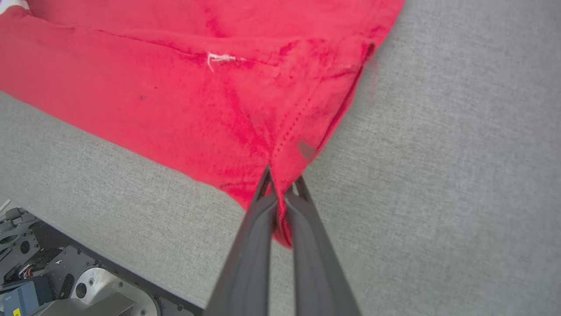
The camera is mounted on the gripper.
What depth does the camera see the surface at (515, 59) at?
Estimated at 151 mm.
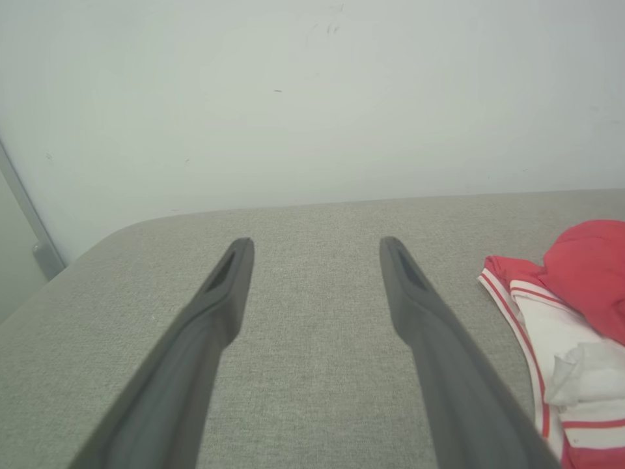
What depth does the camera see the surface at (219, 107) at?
Estimated at 619 mm.
